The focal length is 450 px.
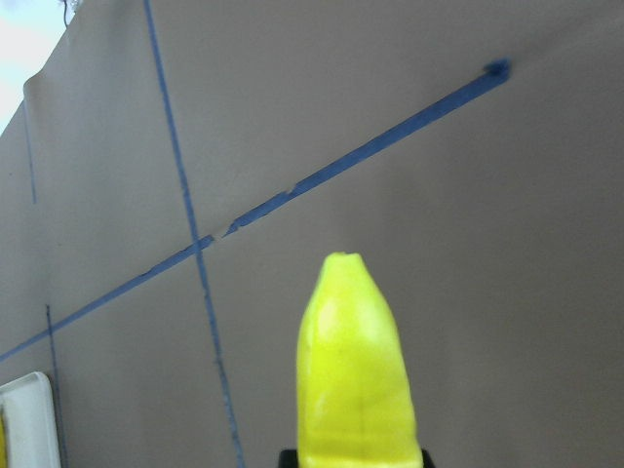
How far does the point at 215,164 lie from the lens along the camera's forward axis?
41.8cm

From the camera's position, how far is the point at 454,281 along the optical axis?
10.49 inches

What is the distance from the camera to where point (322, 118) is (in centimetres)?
33.5

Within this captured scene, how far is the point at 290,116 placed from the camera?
0.357 meters

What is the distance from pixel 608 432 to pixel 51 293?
70.9 centimetres

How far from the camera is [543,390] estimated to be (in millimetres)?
235

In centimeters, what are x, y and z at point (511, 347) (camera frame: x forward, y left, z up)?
(24.5, -10.8, -6.3)

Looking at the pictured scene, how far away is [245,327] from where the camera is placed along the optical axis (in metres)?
0.388

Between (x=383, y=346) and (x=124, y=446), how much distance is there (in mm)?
506

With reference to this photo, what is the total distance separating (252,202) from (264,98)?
8.7 cm

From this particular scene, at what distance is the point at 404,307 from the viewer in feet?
0.945

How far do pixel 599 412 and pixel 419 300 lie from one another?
0.348ft

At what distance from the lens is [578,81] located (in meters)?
0.225

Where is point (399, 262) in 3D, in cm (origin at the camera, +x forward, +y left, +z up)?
(29.1, -5.6, -2.0)

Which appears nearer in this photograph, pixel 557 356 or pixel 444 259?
pixel 557 356

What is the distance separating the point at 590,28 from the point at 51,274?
72.0 cm

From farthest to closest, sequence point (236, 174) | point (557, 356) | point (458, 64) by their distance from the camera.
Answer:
point (236, 174), point (458, 64), point (557, 356)

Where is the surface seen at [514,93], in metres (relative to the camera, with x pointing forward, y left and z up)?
(0.246, -0.110, 0.076)

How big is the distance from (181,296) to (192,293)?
1.9 cm

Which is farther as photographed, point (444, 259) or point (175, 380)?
point (175, 380)

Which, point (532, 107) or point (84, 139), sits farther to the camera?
point (84, 139)

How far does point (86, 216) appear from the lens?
23.57 inches

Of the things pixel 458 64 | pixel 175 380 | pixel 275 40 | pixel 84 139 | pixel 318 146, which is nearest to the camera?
pixel 458 64
